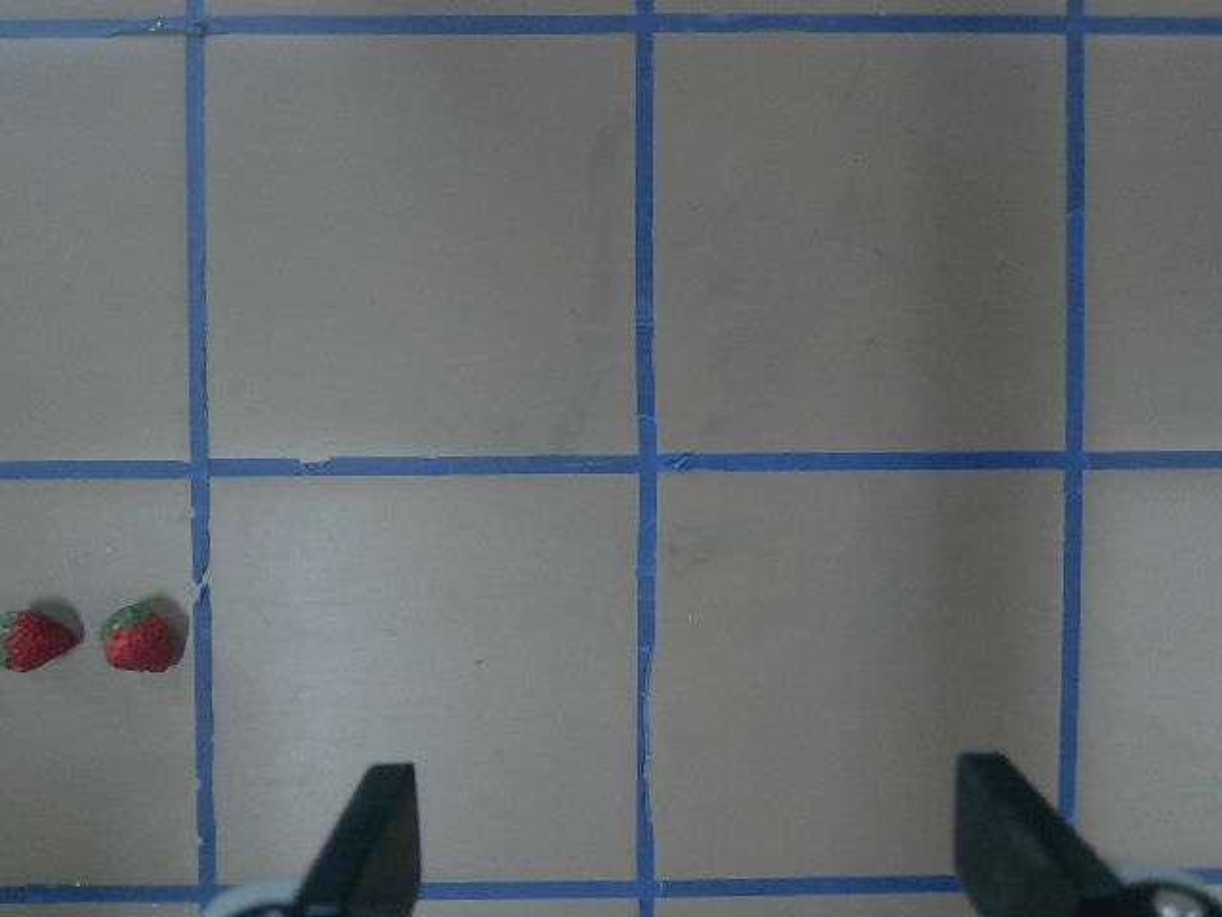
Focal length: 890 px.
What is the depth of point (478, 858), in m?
0.496
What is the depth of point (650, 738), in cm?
49.5
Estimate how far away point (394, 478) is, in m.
0.487
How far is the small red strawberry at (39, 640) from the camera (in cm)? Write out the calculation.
Actual size ≈ 2.7 cm
Edge pixels: (39, 614), (39, 665)
Apparent size = 665 - 614 = 51 px
Depth = focal length × actual size / apparent size = 890 × 2.7 / 51 = 47.1 cm
